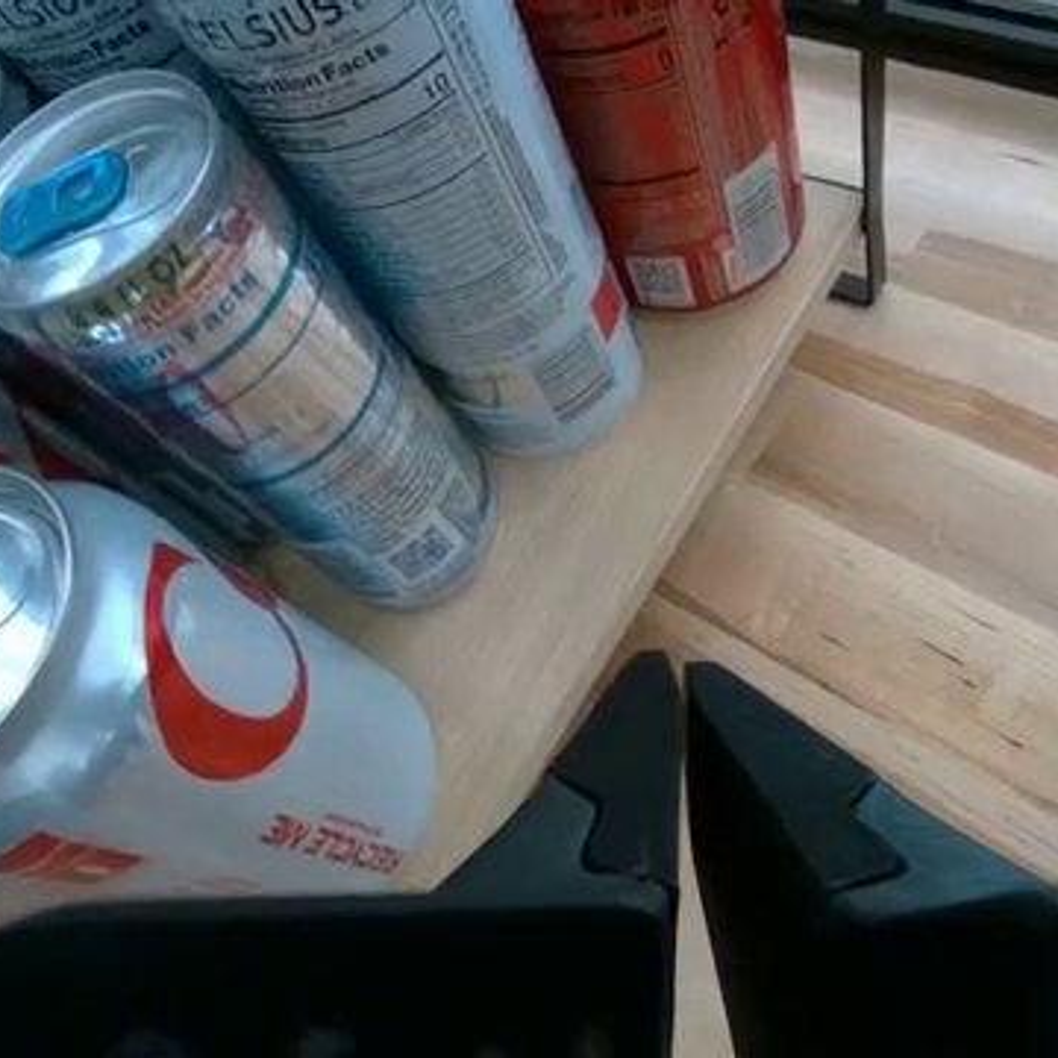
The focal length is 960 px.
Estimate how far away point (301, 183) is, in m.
0.183
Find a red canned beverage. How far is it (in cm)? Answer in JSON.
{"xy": [665, 69], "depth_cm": 20.5}
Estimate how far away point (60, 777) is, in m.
0.137
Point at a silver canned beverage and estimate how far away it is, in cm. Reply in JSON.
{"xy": [136, 254], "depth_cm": 14.9}
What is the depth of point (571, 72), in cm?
20.6
